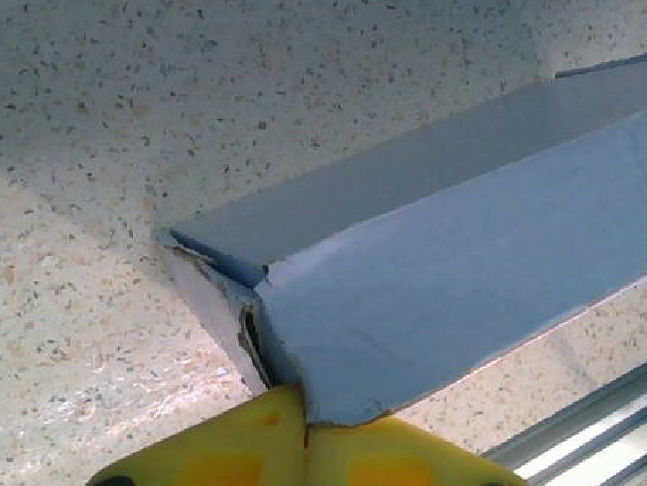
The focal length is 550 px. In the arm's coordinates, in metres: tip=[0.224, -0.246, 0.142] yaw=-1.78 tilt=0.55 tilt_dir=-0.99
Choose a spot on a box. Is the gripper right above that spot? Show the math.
Box: at (483, 251)
Where the gripper would land: (180, 288)
Error right in the picture ~ 0.034 m
Error up in the picture ~ 0.028 m
Picture right, in the arm's axes = (cos(yaw), sin(yaw)) = (cos(-1.78), sin(-1.78)) = (-0.208, -0.978)
Picture up, in the arm's axes = (-sin(yaw), cos(yaw)) = (0.978, -0.208)
Move = error right * picture right + error up * picture up = 0.034 * (-0.208, -0.978) + 0.028 * (0.978, -0.208) = (0.020, -0.039) m
New position = tip + move = (0.224, -0.246) + (0.020, -0.039) = (0.244, -0.285) m
Distance to move = sqrt(0.020**2 + (-0.039)**2) = 0.044 m
Lined up (within 0.02 m)? 0.044 >= 0.02, so no
